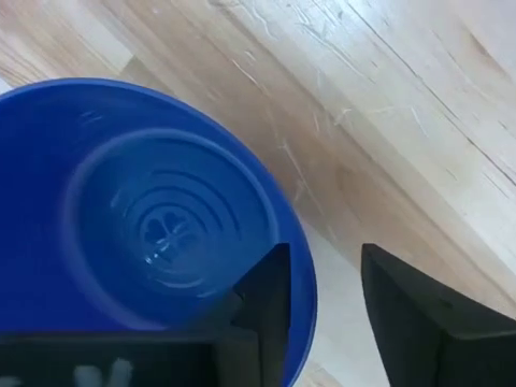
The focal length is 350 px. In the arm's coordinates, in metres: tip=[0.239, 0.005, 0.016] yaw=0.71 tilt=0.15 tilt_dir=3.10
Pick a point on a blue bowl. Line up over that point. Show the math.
Blue bowl: at (120, 210)
Spot straight below the gripper: (327, 224)
Error right in the image ≈ -0.079 m
Error up in the image ≈ 0.006 m
Image right, in the arm's axes = (cos(yaw), sin(yaw)) = (cos(0.71), sin(0.71)) = (0.758, 0.652)
Image up, in the arm's axes = (-sin(yaw), cos(yaw)) = (-0.652, 0.758)
Move = error right · image right + error up · image up = -0.079 · (0.758, 0.652) + 0.006 · (-0.652, 0.758) = (-0.064, -0.047) m
Target = tip + move = (0.239, 0.005) + (-0.064, -0.047) = (0.175, -0.042) m
Length of the move = √((-0.064)² + (-0.047)²) = 0.079 m
Already lined up (within 0.02 m)? 0.079 ≥ 0.02, so no
